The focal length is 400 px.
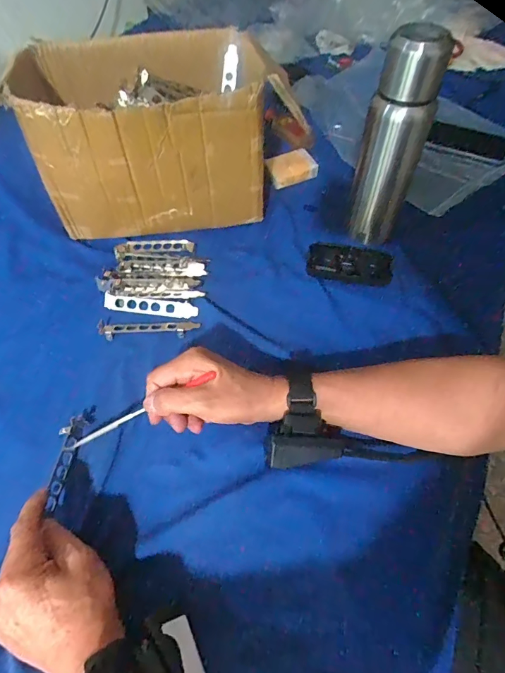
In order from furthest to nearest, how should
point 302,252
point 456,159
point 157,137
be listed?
point 456,159 > point 302,252 > point 157,137

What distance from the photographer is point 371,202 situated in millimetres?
533

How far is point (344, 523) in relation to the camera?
0.371 meters

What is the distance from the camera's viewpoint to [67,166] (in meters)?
0.479

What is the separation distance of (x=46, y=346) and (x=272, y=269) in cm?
30.6

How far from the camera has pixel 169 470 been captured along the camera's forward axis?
1.309 ft

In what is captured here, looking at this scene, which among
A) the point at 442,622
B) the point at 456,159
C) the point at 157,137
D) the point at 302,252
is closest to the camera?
the point at 442,622

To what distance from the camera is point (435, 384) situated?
0.366m

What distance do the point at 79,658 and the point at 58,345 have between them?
0.325 m

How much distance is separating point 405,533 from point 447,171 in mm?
563

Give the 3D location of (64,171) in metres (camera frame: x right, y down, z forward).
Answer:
(-0.230, -0.203, 0.485)

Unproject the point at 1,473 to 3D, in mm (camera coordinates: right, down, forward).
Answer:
(-251, 137, 396)

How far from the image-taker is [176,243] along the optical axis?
0.579 m

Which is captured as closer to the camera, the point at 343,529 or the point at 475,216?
the point at 343,529

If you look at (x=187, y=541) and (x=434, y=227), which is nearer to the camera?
(x=187, y=541)

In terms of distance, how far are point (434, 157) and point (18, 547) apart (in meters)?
0.764

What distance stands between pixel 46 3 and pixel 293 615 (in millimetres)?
1450

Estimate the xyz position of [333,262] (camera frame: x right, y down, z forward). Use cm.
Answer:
(11.0, -10.1, 53.6)

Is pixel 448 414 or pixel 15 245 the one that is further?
pixel 15 245

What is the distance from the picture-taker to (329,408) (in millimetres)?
382

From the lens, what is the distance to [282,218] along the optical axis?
24.03 inches

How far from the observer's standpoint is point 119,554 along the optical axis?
1.149ft

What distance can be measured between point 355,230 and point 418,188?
0.487 ft
